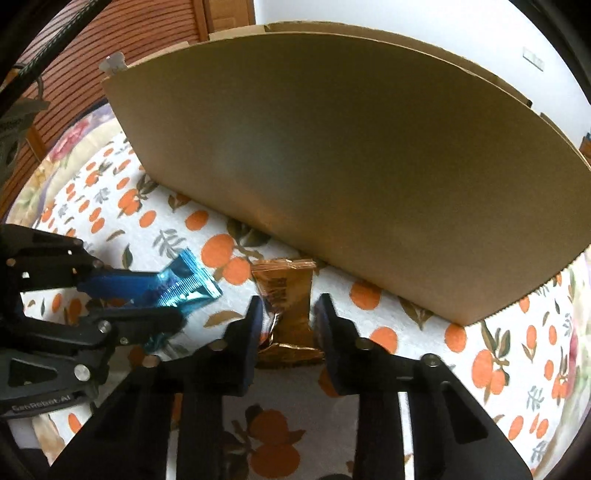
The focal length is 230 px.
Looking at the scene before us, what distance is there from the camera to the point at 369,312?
0.125 m

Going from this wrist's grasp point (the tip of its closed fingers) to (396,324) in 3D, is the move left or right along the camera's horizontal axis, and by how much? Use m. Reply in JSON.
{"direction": "right", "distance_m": 0.063}

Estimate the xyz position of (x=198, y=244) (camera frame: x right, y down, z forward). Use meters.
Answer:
(-0.066, 0.000, 0.156)

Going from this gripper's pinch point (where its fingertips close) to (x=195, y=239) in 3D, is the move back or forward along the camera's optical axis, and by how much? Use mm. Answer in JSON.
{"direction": "forward", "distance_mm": 30}

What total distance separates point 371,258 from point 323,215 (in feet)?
0.110

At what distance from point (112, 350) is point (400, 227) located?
0.138 metres

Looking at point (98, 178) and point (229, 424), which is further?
point (98, 178)

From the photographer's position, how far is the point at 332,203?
0.093 meters

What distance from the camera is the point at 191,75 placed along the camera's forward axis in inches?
2.62

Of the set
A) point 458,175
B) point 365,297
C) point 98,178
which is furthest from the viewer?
point 98,178

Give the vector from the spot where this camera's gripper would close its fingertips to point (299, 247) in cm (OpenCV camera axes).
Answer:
(0.5, -3.5, 1.5)

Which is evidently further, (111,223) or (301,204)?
(111,223)

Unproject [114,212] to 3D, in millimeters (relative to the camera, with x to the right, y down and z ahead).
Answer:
(-182, -34, 184)

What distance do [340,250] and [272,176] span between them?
0.053m

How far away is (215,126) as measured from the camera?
88mm

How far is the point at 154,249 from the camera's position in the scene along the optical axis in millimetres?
156

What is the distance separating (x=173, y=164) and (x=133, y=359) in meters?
0.140

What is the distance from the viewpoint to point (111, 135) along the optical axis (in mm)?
284

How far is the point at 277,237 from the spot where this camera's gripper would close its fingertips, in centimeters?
4.6

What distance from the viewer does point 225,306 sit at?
5.15 inches

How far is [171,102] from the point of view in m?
0.086

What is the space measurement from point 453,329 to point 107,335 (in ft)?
0.630

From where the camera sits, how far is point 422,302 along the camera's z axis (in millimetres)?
115

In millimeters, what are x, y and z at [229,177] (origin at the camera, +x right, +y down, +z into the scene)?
(-33, -37, 117)

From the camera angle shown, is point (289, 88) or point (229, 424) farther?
point (229, 424)

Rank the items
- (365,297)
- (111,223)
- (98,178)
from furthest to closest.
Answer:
(98,178)
(111,223)
(365,297)

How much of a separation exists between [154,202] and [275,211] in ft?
0.445
